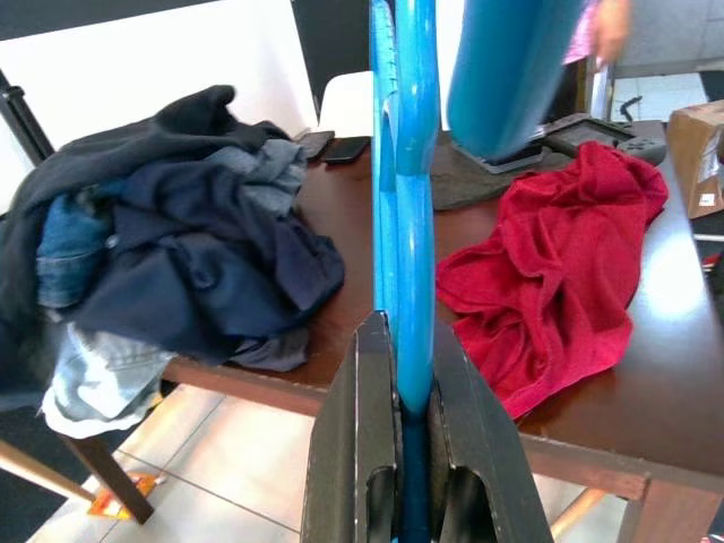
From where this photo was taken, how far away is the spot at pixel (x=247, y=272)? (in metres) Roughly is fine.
0.39
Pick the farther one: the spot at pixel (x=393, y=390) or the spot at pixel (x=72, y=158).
spot at pixel (x=72, y=158)
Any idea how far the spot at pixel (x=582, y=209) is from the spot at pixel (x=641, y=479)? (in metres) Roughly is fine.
0.27
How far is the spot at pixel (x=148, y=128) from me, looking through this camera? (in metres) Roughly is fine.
0.38
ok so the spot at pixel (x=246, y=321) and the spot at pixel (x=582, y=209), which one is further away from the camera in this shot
spot at pixel (x=582, y=209)
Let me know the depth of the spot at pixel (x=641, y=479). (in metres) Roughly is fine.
0.29
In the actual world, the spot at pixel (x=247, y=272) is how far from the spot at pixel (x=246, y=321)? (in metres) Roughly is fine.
0.04
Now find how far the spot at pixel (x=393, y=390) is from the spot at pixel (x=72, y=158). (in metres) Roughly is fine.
0.37
